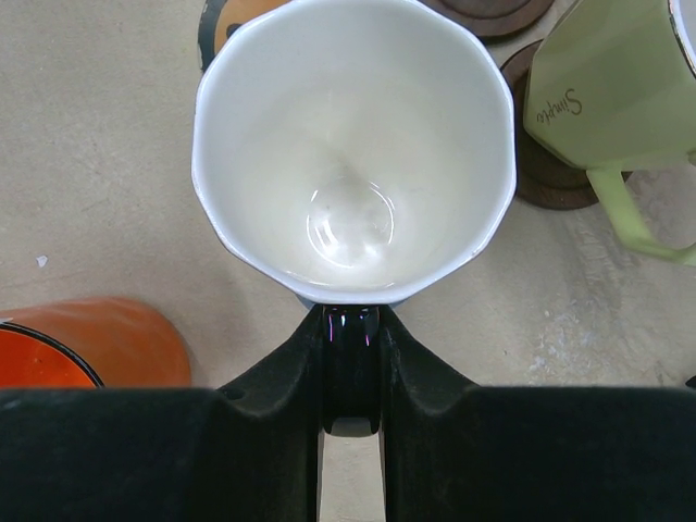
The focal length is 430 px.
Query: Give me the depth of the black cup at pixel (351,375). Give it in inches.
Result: 4.4
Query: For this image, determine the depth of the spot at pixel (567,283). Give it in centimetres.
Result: 23.4
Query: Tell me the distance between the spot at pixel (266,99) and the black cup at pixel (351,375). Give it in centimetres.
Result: 7.5
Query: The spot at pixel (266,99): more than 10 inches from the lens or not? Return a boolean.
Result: false
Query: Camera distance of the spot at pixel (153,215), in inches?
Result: 8.6
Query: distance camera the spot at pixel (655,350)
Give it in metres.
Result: 0.239
